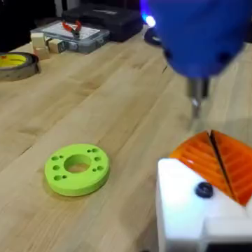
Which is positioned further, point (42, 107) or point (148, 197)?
point (42, 107)

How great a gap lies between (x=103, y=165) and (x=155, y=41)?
0.56 m

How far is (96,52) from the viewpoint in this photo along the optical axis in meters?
0.74

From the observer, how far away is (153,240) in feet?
0.97

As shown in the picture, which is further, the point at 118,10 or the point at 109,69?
the point at 118,10

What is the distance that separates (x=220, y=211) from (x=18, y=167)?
1.135ft

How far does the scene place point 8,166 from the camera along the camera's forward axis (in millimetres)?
390

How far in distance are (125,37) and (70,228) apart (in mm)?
652

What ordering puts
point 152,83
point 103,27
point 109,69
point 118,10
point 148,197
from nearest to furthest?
point 148,197 < point 152,83 < point 109,69 < point 103,27 < point 118,10

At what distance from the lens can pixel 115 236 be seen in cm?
30.0

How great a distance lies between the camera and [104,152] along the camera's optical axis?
16.41 inches

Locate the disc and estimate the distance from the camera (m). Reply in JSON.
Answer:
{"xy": [77, 168], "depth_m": 0.383}

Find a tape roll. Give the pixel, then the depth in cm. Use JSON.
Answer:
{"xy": [10, 63], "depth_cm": 63.7}

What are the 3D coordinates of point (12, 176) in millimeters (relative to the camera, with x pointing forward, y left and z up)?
(375, 160, -71)

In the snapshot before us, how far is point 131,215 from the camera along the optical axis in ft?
1.05

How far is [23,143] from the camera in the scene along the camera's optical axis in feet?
1.41

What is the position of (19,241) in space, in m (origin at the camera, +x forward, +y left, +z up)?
(0.297, 0.119, -0.130)

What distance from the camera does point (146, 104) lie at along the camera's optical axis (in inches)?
20.74

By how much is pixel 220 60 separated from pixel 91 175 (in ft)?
0.92
